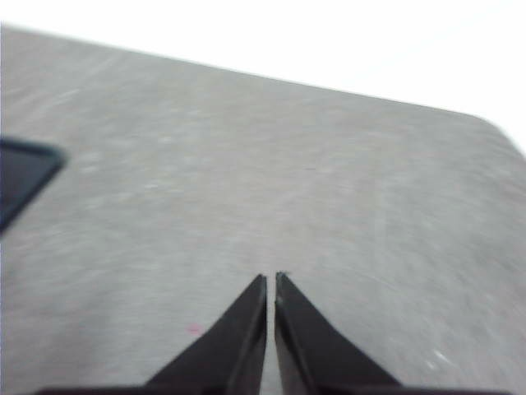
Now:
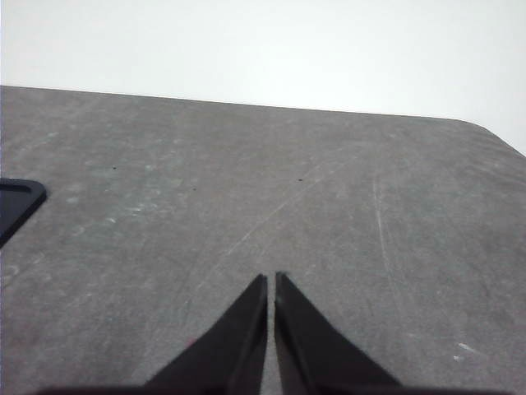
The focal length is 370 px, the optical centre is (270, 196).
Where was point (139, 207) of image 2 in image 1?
[152, 184]
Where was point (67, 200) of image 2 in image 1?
[84, 169]
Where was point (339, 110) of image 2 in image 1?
[358, 93]
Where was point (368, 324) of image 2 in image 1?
[355, 326]
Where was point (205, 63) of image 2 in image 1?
[227, 30]
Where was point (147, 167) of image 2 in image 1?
[163, 140]
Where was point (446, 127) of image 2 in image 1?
[463, 124]
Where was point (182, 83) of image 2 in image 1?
[202, 47]
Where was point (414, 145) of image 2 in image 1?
[427, 140]
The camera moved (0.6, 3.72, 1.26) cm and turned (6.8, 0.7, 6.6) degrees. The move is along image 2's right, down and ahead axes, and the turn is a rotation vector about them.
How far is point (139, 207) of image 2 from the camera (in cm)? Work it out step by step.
Match in image 1: (152, 184)
Lens distortion: small
With the camera's turn undone = (152, 184) rotated by (-6.8, -0.7, -6.6) degrees = (148, 242)
Disparity in y = 242 - 207 = 35 px
Pixels from centre = 242 - 196 = 46 px
Depth = (focal length × move down - pixels from centre × move ahead) / disparity = (370 × 3.72 - 46 × 1.26) / 35 = (1376.4 - 57.96) / 35 = 1318.44 / 35 = 37.7 cm
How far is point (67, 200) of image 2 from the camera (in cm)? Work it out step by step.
Match in image 1: (84, 169)
Lens distortion: small
With the camera's turn undone = (84, 169) rotated by (-6.8, -0.7, -6.6) degrees = (79, 235)
Disparity in y = 235 - 200 = 35 px
Pixels from centre = 235 - 196 = 39 px
Depth = (focal length × move down - pixels from centre × move ahead) / disparity = (370 × 3.72 - 39 × 1.26) / 35 = (1376.4 - 49.14) / 35 = 1327.26 / 35 = 37.9 cm
